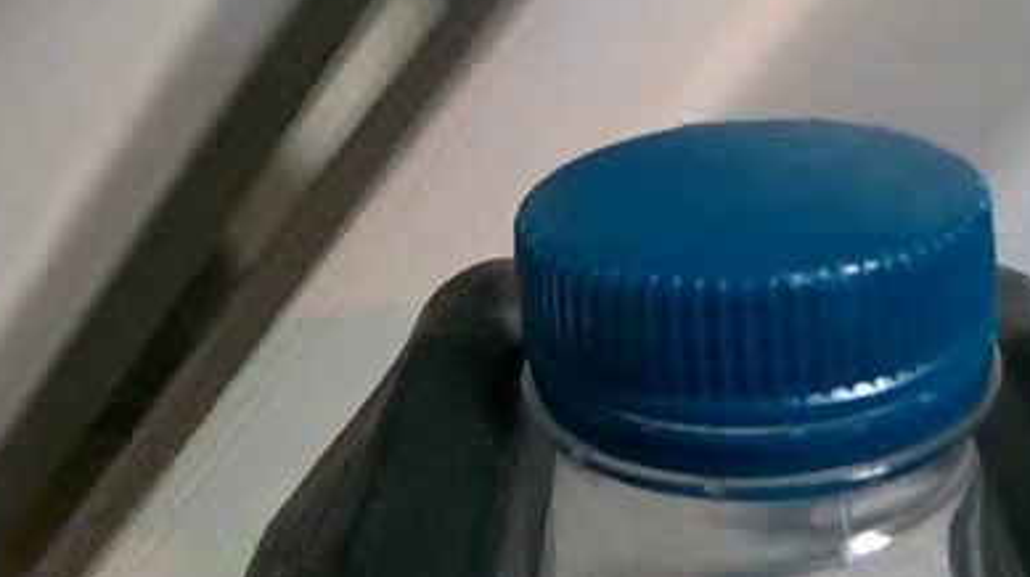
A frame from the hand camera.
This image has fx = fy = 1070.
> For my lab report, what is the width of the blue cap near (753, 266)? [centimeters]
Around 2.9 cm.
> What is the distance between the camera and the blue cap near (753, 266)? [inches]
Around 2.4 in.
